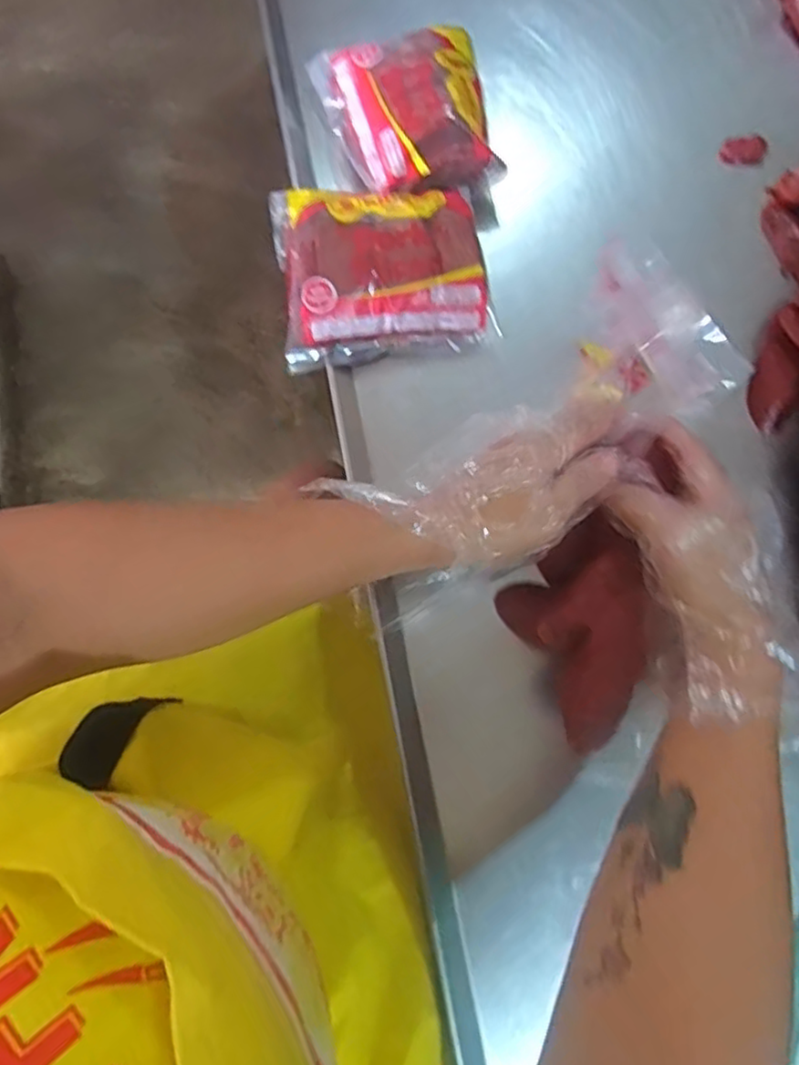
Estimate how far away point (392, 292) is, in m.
0.422
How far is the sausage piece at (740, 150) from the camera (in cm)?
49.3
